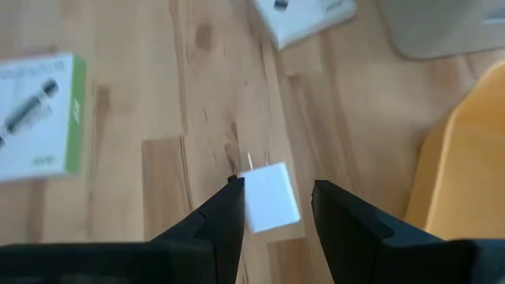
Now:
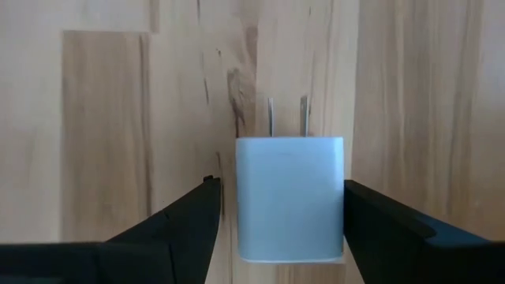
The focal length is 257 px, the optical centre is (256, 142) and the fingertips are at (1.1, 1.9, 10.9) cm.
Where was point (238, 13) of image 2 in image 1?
[226, 118]
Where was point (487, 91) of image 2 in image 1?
[356, 136]
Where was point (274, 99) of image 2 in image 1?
[249, 153]
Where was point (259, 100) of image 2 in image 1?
[242, 154]
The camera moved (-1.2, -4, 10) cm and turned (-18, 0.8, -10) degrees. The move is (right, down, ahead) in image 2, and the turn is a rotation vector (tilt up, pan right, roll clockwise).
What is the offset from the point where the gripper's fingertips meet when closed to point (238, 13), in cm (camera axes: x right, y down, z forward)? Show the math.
Same point in image 1: (226, 118)
Lens distortion: small, but the parallax is too slight for a reliable depth
Depth by eye ≈ 10.9 cm
Right of the camera = (x - centre x) · depth / focal length = (238 - 256) · 10.9 / 257 = -0.8 cm
Down from the camera = (y - centre y) · depth / focal length = (13 - 142) · 10.9 / 257 = -5.5 cm
From the fingertips = (right, down, depth) - fingertips = (-0.8, -5.5, 10.9) - (1.1, 1.9, 10.9) = (-1.9, -7.4, 0.0) cm
Between the fingers? no
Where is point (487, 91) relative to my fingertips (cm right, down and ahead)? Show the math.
Same point in image 1: (356, 136)
Lens distortion: small
With the camera's turn undone = (356, 136) rotated by (18, -0.8, 10) degrees = (363, 71)
Shift in x = 363 - 487 = -124 px
Pixels from centre = 363 - 256 = 107 px
Depth = (focal length · move right - pixels from centre · move ahead) / shift = (257 · (-1.2) - 107 · 10) / (-124) = (-308.4 - 1070) / (-124) = -1378.4 / (-124) = 11.1 cm
Right of the camera = (x - centre x) · depth / focal length = (487 - 256) · 11.1 / 257 = 10.0 cm
Down from the camera = (y - centre y) · depth / focal length = (91 - 142) · 11.1 / 257 = -2.2 cm
From the fingertips = (right, down, depth) - fingertips = (10.0, -2.2, 11.1) - (1.1, 1.9, 10.9) = (8.9, -4.1, 0.2) cm
Between the fingers? no
